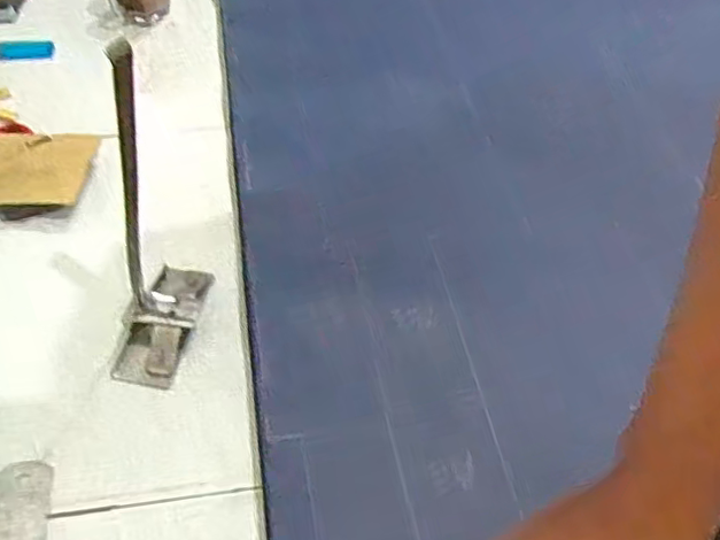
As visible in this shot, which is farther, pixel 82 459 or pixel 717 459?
pixel 82 459

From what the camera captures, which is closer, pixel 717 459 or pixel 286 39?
pixel 717 459

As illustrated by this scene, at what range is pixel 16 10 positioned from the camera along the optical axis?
80.5 centimetres

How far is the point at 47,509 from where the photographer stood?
446 mm

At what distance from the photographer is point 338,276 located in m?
0.618

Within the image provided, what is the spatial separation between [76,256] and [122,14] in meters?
0.365

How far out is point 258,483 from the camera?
0.467 meters

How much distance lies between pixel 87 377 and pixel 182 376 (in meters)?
0.072

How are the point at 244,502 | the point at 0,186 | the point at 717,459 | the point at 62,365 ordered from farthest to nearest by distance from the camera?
1. the point at 0,186
2. the point at 62,365
3. the point at 244,502
4. the point at 717,459

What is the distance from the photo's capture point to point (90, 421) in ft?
1.613

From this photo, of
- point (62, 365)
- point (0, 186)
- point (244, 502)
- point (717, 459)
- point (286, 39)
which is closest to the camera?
point (717, 459)

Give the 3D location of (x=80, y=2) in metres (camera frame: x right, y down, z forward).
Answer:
(-0.343, -0.328, 0.832)

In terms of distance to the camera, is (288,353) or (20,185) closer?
(288,353)

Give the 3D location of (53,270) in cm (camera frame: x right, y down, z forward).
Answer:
(-26.3, 0.0, 57.8)

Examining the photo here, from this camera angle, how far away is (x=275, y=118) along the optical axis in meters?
0.812

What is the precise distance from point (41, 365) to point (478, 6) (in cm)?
96.4

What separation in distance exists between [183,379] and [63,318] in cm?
11.9

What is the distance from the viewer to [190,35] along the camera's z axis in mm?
829

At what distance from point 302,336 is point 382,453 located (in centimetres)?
11.9

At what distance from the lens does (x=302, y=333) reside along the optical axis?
1.863ft

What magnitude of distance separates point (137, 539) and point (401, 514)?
0.177 meters

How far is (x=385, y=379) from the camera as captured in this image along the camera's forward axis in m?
0.556

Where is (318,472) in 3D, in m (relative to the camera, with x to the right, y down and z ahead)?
(-0.030, 0.145, 0.485)
